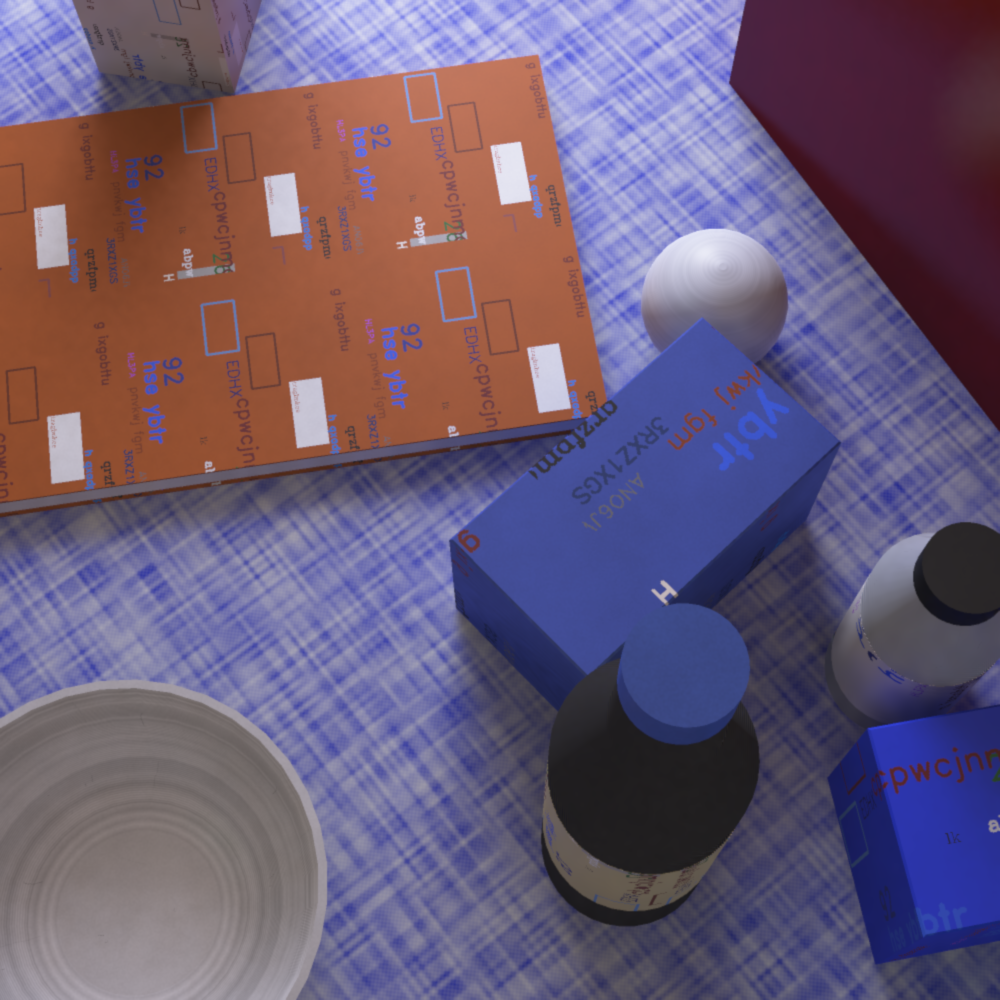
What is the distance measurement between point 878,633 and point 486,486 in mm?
175

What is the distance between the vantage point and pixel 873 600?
0.555m

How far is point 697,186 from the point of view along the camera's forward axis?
71.0 cm

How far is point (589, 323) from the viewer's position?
671 millimetres

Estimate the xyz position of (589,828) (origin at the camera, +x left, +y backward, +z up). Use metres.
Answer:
(-0.025, -0.471, -0.091)

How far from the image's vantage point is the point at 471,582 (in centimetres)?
59.1

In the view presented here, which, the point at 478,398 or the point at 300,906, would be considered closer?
the point at 300,906

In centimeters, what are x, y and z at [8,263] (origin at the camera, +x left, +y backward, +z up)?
(19.8, -68.2, 9.5)

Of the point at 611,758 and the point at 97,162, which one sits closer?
the point at 611,758

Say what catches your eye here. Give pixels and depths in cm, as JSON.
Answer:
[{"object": "ball", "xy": [716, 291], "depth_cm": 63.0}, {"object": "bottle", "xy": [650, 768], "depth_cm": 43.2}]

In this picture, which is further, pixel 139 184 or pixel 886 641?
pixel 139 184

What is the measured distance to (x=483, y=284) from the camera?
678mm

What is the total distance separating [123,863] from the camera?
23.79 inches

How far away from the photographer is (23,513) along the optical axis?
65.7 centimetres

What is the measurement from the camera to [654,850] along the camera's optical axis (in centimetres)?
46.6

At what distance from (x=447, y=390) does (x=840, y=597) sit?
171 millimetres

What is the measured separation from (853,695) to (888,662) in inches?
1.97

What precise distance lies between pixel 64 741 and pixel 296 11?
0.341m
